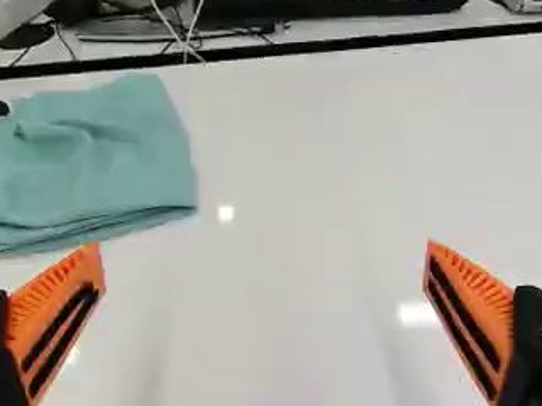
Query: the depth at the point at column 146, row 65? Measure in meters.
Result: 0.56
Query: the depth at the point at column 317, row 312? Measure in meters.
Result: 0.30
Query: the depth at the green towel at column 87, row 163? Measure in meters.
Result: 0.38
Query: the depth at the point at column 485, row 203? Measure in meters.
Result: 0.37
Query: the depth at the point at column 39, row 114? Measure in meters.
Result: 0.44
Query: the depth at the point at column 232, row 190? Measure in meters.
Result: 0.38
